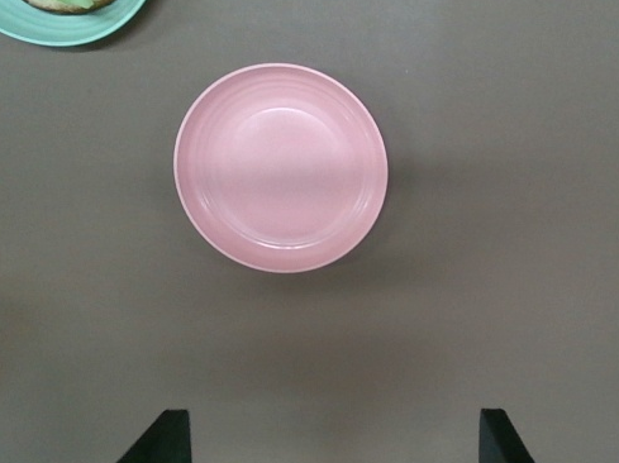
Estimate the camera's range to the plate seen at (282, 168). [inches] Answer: approx. 18.9 in
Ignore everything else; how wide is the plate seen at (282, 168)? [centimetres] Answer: approx. 19.7 cm
